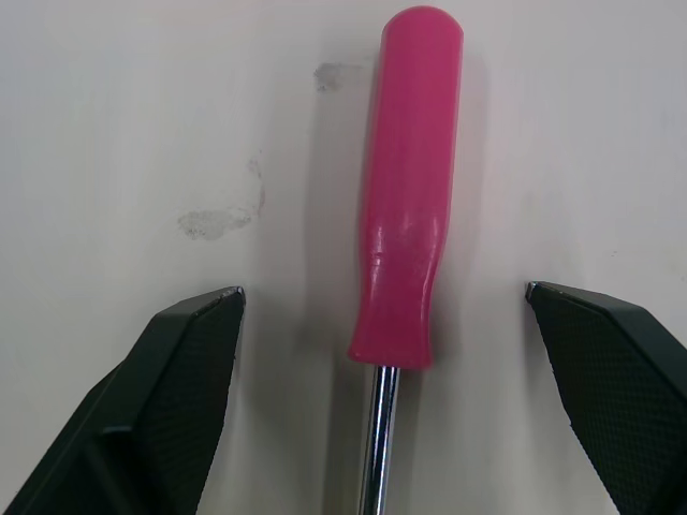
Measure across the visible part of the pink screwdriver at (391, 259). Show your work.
Real size ≈ 1.7 cm
Edges: (359, 257), (438, 264)
Size in the image = √((438 - 359)² + (264 - 257)²) = 79 px
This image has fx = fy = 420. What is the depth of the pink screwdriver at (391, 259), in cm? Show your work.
Distance = focal length · real size / size in the image = 420 · 1.7 / 79 = 9.0 cm
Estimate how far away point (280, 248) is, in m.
0.105
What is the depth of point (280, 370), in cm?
10.0
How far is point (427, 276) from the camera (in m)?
0.089
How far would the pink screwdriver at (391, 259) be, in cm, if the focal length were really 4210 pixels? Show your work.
Distance = focal length · real size / size in the image = 4210 · 1.7 / 79 = 90.6 cm
